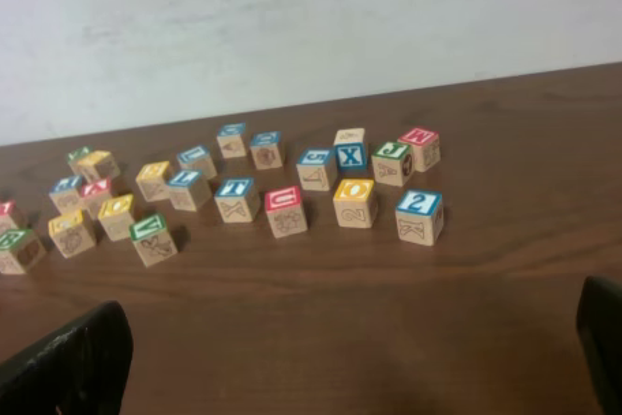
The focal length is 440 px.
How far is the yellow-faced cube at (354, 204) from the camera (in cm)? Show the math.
Real span ~ 4.1 cm
Edge pixels: (354, 179), (354, 227)
Span in the image = 227 - 179 = 48 px
Distance from the camera = focal length * real span / span in the image = 440 * 4.1 / 48 = 37.6 cm
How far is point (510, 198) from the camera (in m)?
0.379
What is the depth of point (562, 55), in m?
0.572
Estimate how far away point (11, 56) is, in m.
0.631
